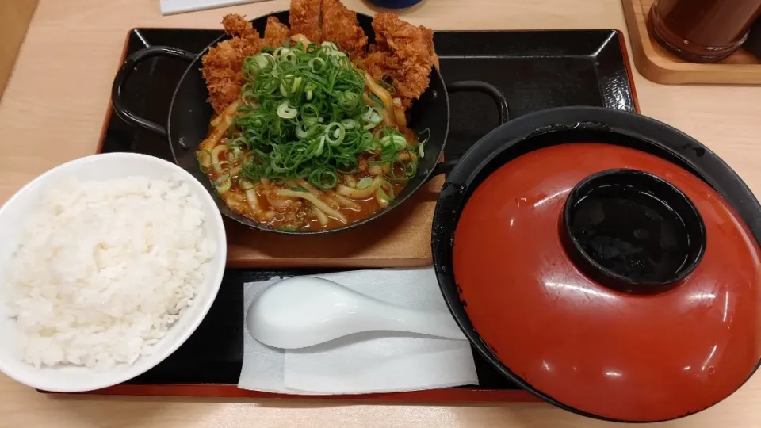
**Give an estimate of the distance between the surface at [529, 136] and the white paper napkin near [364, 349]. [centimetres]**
16.8

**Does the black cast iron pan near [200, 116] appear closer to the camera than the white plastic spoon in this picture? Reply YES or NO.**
NO

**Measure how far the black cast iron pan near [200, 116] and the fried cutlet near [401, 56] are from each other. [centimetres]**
15.4

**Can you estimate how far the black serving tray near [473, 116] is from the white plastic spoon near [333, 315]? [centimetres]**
20.3

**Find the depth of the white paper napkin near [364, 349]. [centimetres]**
39.0

